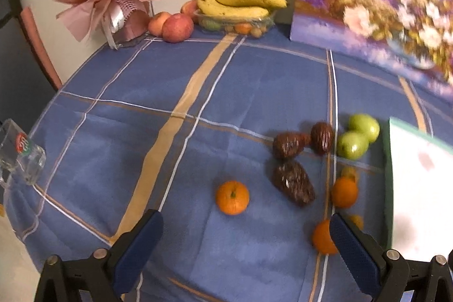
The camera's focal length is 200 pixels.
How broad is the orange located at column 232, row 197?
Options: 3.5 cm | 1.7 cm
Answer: 3.5 cm
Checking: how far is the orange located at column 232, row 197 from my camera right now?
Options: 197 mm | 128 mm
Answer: 197 mm
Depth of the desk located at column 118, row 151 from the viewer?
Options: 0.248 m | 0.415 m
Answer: 0.248 m
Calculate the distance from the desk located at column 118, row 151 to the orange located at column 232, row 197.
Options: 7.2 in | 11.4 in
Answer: 7.2 in
